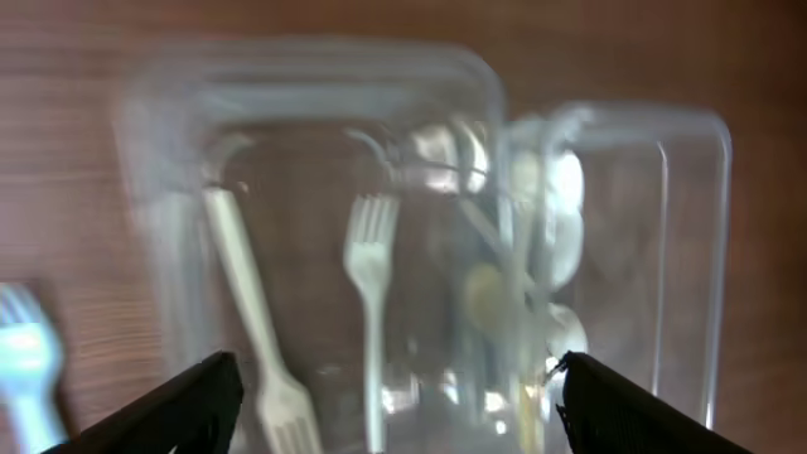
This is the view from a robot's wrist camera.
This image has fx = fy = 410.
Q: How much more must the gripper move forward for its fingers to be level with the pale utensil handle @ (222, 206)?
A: Approximately 5.1 inches.
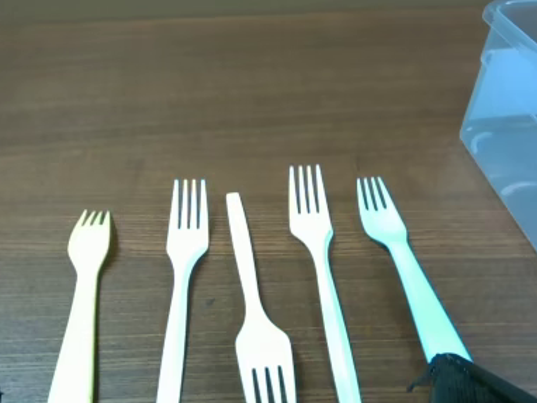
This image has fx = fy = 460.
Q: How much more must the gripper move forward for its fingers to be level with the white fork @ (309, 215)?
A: Approximately 8.0 inches.
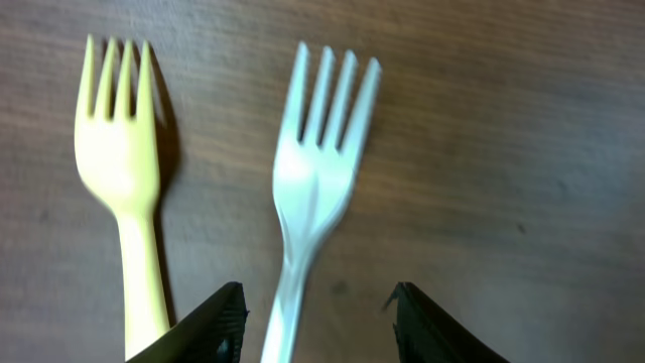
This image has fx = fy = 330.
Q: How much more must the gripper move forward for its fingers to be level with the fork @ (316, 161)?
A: Approximately 1.2 inches.
